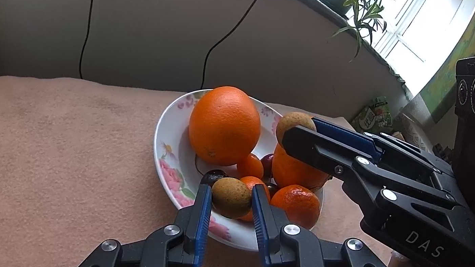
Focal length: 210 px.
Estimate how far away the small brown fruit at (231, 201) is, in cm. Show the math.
Real span: about 2.6 cm
Edge pixels: (230, 177), (232, 219)
Span in the image = sqrt((232 - 230)^2 + (219 - 177)^2) = 42 px
Depth = focal length * real span / span in the image = 210 * 2.6 / 42 = 13.0 cm
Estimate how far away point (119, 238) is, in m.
0.124
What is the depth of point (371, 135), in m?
0.127
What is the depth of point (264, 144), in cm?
24.5
